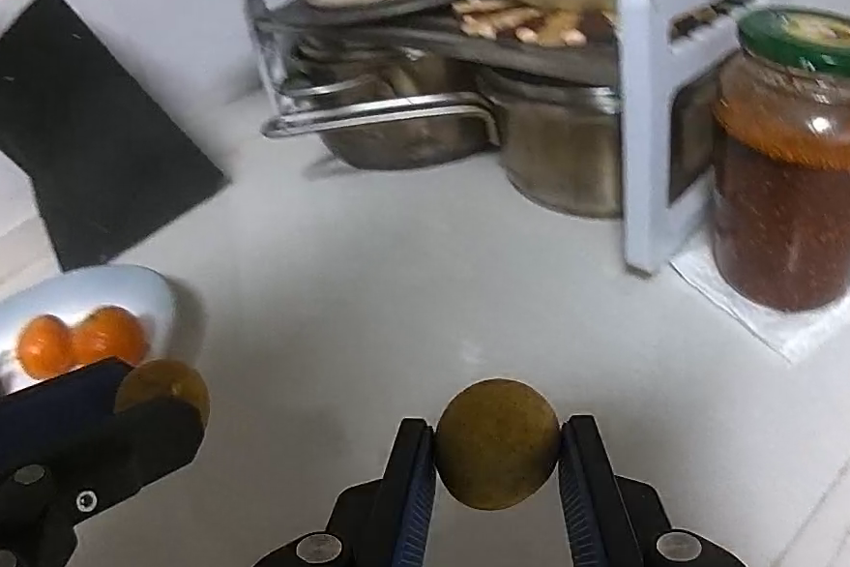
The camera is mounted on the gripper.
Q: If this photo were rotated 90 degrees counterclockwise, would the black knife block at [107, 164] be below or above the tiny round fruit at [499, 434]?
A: below
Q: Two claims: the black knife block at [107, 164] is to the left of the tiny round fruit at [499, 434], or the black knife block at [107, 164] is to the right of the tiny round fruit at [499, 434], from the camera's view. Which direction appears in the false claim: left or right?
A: right
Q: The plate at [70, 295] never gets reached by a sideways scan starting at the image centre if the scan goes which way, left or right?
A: right
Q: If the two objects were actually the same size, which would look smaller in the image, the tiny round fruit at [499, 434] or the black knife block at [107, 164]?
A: the black knife block
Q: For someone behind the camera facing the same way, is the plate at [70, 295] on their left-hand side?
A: yes
